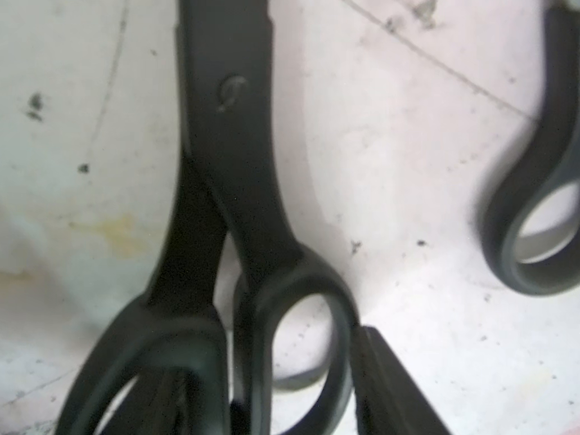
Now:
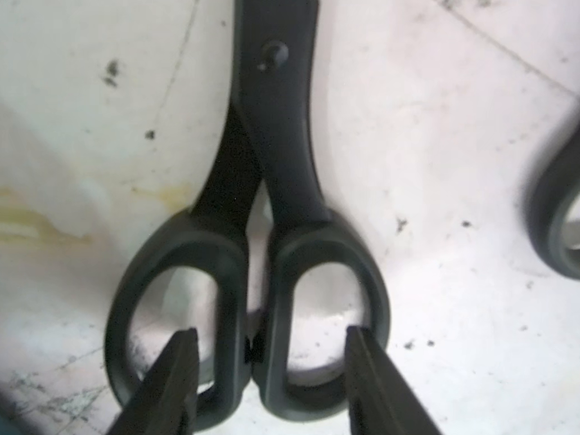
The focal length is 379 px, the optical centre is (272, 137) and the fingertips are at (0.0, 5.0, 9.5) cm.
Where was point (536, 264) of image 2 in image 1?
[491, 279]
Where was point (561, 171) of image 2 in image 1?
[511, 191]
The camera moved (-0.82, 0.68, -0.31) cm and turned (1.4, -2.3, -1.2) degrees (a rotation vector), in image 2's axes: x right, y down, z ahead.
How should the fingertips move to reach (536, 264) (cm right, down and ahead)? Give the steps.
In image 1: (491, 279)
Lens distortion: small
With the camera's turn undone = (491, 279) rotated by (-1.4, 2.3, 1.2) degrees = (511, 298)
Shift in y = 298 − 264 = 34 px
Pixels from centre = 298 − 137 = 161 px
Depth = (focal length × move down − pixels from centre × move ahead) ÷ shift = (379 × 0.68 − 161 × (-0.31)) ÷ 34 = (257.72 − (-49.91)) ÷ 34 = 307.63 ÷ 34 = 9.0 cm
Right of the camera = (x − centre x) × depth ÷ focal length = (536 − 272) × 9.0 ÷ 379 = 6.3 cm
Down from the camera = (y − centre y) × depth ÷ focal length = (264 − 137) × 9.0 ÷ 379 = 3.0 cm
From the fingertips = (right, down, depth) − fingertips = (6.3, 3.0, 9.0) − (0.0, 5.0, 9.5) = (6.3, -2.0, -0.5) cm
Between the fingers? no
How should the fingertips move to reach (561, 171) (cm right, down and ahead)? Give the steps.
In image 1: (511, 191)
Lens distortion: small
With the camera's turn undone = (511, 191) rotated by (-1.4, 2.3, 1.2) degrees = (533, 207)
Shift in y = 207 − 171 = 36 px
Pixels from centre = 207 − 137 = 70 px
Depth = (focal length × move down − pixels from centre × move ahead) ÷ shift = (379 × 0.68 − 70 × (-0.31)) ÷ 36 = (257.72 − (-21.7)) ÷ 36 = 279.42 ÷ 36 = 7.8 cm
Right of the camera = (x − centre x) × depth ÷ focal length = (561 − 272) × 7.8 ÷ 379 = 5.9 cm
Down from the camera = (y − centre y) × depth ÷ focal length = (171 − 137) × 7.8 ÷ 379 = 0.7 cm
From the fingertips = (right, down, depth) − fingertips = (5.9, 0.7, 7.8) − (0.0, 5.0, 9.5) = (5.9, -4.3, -1.7) cm
Between the fingers? no
